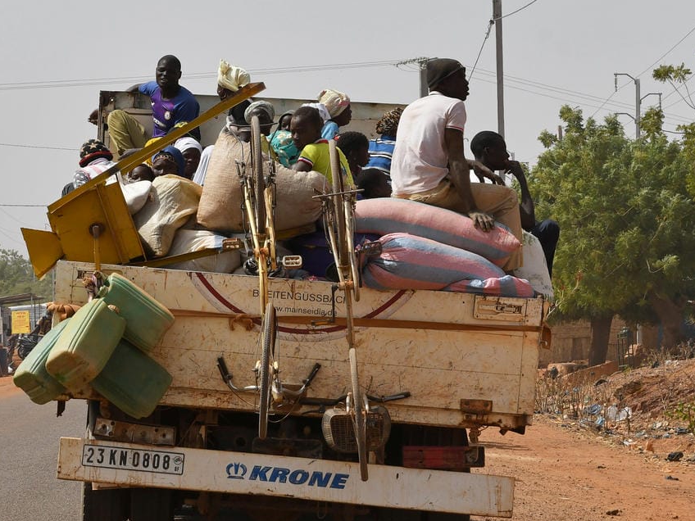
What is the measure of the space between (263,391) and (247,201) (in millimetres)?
1362

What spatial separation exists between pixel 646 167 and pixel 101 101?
77.0 ft

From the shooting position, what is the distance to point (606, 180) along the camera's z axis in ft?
104

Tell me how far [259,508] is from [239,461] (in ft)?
1.62

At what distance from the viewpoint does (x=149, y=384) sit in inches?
216

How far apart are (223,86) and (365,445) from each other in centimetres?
531

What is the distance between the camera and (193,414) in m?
5.96

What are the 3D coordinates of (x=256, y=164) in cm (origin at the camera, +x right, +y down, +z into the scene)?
(-43, -45, 568)

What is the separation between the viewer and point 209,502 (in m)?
6.16

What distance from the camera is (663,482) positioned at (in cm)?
1136

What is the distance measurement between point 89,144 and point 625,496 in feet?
17.4

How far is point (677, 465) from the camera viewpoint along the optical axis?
12.9 meters

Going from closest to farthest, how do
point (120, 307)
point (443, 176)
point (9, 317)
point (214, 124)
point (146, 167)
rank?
point (120, 307) < point (443, 176) < point (146, 167) < point (214, 124) < point (9, 317)

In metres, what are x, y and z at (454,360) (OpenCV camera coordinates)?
(0.51, 0.47, 5.75)

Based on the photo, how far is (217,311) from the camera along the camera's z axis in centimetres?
567

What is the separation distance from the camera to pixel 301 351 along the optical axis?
18.7 feet

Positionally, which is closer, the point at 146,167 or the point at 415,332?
the point at 415,332

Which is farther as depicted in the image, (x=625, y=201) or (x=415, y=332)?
(x=625, y=201)

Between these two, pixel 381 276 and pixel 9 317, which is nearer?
pixel 381 276

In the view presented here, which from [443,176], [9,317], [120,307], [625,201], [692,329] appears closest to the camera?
[120,307]

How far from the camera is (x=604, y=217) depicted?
103ft

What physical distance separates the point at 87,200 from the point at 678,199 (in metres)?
26.8

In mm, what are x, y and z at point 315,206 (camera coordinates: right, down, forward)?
(-166, -276, 6209)
